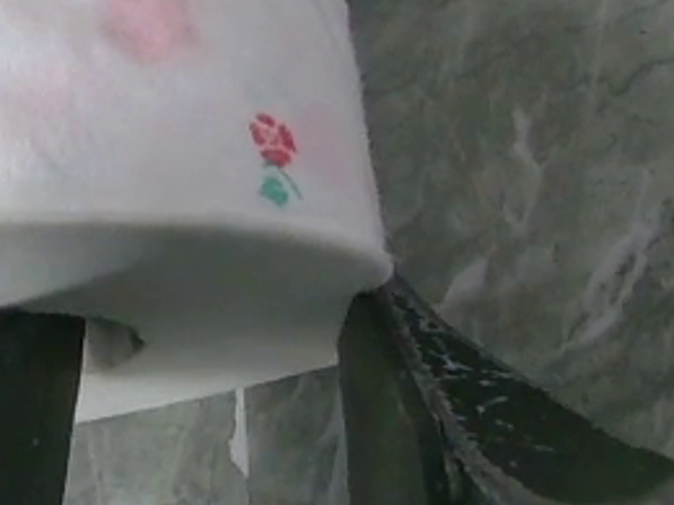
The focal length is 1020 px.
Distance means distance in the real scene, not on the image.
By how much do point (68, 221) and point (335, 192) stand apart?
0.035 meters

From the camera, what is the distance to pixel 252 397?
0.559ft

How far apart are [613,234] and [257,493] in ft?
0.225

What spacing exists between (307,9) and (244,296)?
36 millimetres

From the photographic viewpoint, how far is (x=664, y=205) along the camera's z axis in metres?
0.147

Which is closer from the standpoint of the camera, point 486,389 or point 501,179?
point 486,389

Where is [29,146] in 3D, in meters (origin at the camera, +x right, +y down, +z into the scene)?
(-0.028, -0.010, 0.090)

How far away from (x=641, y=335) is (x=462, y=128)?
4.2 centimetres

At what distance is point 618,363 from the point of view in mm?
146

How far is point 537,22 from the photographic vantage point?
162 mm

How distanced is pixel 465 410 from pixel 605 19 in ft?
0.294

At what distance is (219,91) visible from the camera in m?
0.104

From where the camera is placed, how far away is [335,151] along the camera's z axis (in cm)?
11.9

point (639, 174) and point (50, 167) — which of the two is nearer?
point (50, 167)

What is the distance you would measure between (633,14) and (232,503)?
0.100 meters

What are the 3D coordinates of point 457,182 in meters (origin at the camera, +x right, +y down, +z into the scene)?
(0.019, -0.011, 0.162)

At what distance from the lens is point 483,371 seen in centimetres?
9.8

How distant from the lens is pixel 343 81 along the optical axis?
0.415 feet

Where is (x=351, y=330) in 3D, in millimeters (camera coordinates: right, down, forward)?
(2, 9, 129)

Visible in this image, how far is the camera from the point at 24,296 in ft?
0.346
